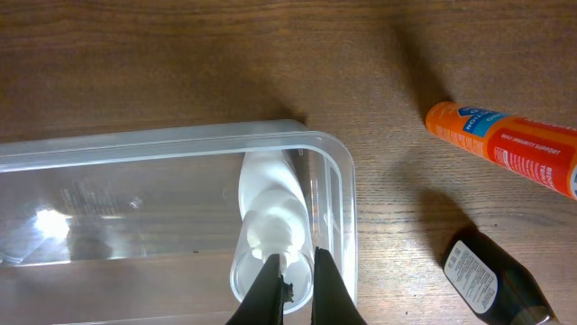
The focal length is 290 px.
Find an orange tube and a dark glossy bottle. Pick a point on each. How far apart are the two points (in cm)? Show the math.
Orange tube: pixel (529, 145), depth ≈ 13.4 cm
Dark glossy bottle: pixel (493, 283), depth ≈ 20.7 cm
Gap in the image plane ≈ 10.1 cm
Depth gap = 20.7 − 13.4 = 7.3 cm
Total distance = √(gap in the image plane² + depth gap²) = √(10.1² + 7.3²) = 12.5 cm
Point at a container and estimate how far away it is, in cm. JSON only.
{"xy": [121, 221], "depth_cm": 25.2}
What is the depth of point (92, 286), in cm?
27.4
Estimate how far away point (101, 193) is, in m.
0.244
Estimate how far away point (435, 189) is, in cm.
24.6
